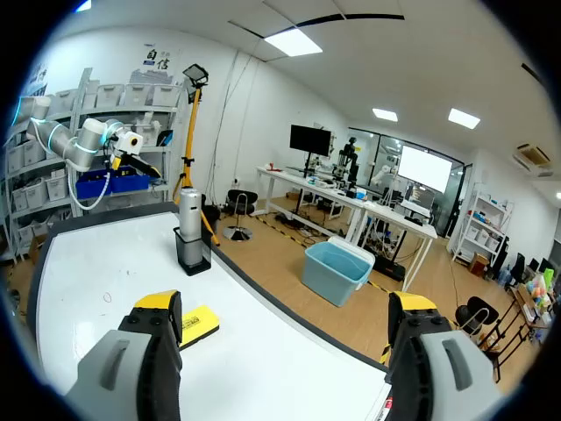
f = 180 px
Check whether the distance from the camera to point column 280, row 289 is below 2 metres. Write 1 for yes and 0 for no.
1
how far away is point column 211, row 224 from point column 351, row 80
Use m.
The distance is about 3.44 metres.
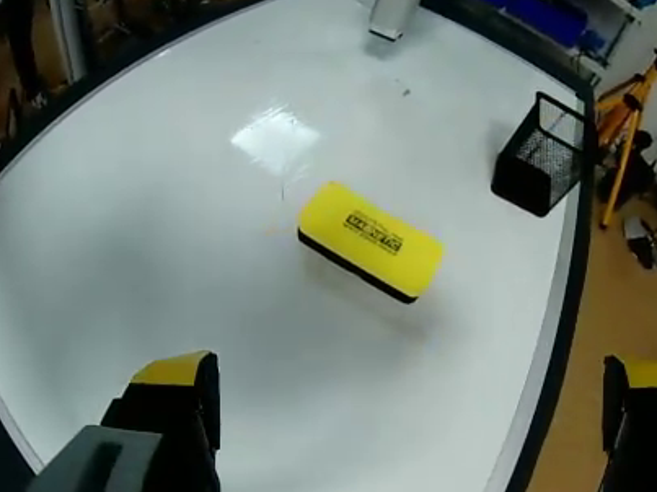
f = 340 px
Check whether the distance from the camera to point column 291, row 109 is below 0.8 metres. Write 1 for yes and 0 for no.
1
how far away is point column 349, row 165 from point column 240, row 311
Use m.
The distance is about 0.17 metres.
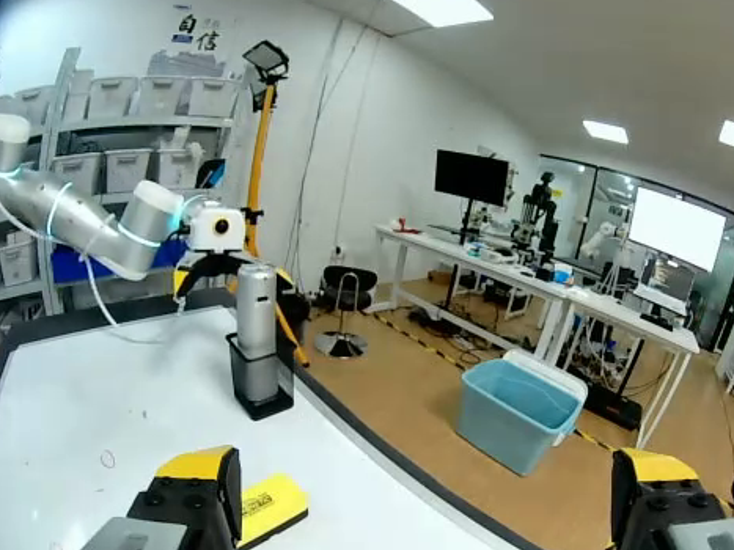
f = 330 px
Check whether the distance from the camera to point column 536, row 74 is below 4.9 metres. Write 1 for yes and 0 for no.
1
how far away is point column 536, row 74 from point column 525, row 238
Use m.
The distance is about 1.91 metres.
